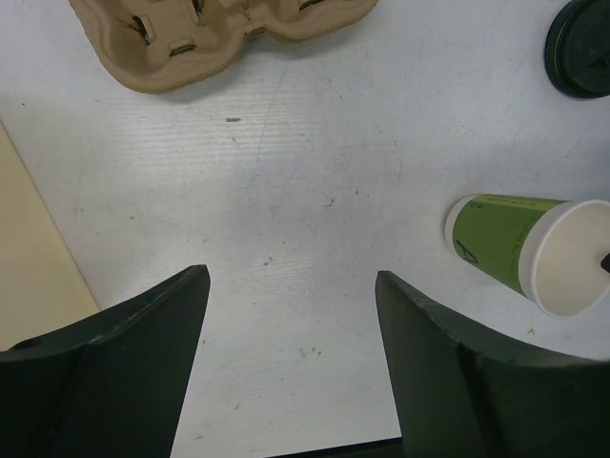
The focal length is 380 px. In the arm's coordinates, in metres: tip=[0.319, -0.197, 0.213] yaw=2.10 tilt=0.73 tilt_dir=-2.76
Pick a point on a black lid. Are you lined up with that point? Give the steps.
Black lid: pixel (577, 52)
Spot straight below the gripper: (271, 215)
Error right in the picture ≈ 0.263 m
Error up in the picture ≈ 0.144 m
Picture right, in the arm's axes = (cos(yaw), sin(yaw)) = (cos(2.10), sin(2.10)) = (-0.505, 0.863)
Picture up, in the arm's axes = (-sin(yaw), cos(yaw)) = (-0.863, -0.505)
Move = error right · picture right + error up · picture up = 0.263 · (-0.505, 0.863) + 0.144 · (-0.863, -0.505) = (-0.257, 0.154) m
Goal = tip + move = (0.319, -0.197) + (-0.257, 0.154) = (0.062, -0.043) m
Distance to move = √((-0.257)² + 0.154²) = 0.300 m
Lined up (within 0.02 m)? 0.300 ≥ 0.02, so no
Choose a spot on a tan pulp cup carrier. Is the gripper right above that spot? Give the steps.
Tan pulp cup carrier: pixel (157, 45)
Spot straight below the gripper: (271, 215)
Error right in the picture ≈ -0.089 m
Error up in the picture ≈ 0.137 m
Picture right, in the arm's axes = (cos(yaw), sin(yaw)) = (cos(2.10), sin(2.10)) = (-0.505, 0.863)
Picture up, in the arm's axes = (-sin(yaw), cos(yaw)) = (-0.863, -0.505)
Move = error right · picture right + error up · picture up = -0.089 · (-0.505, 0.863) + 0.137 · (-0.863, -0.505) = (-0.073, -0.146) m
Goal = tip + move = (0.319, -0.197) + (-0.073, -0.146) = (0.246, -0.343) m
Distance to move = √((-0.073)² + (-0.146)²) = 0.163 m
Lined up (within 0.02 m)? 0.163 ≥ 0.02, so no
